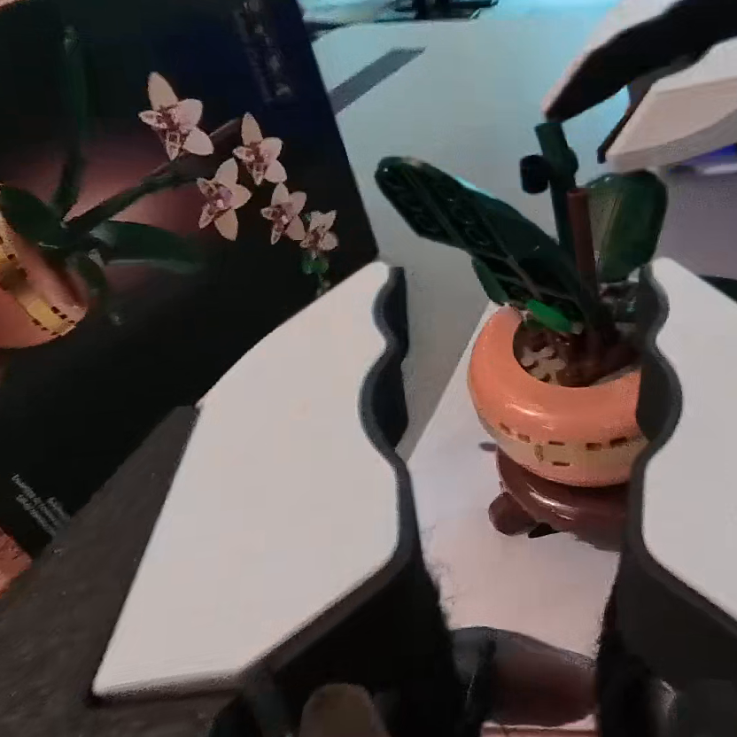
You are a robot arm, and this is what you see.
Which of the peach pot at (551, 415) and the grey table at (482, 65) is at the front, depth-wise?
peach pot

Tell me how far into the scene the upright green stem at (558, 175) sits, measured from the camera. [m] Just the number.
0.183

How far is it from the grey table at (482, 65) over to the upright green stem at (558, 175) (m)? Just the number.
0.550

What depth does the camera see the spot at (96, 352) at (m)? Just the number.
0.324

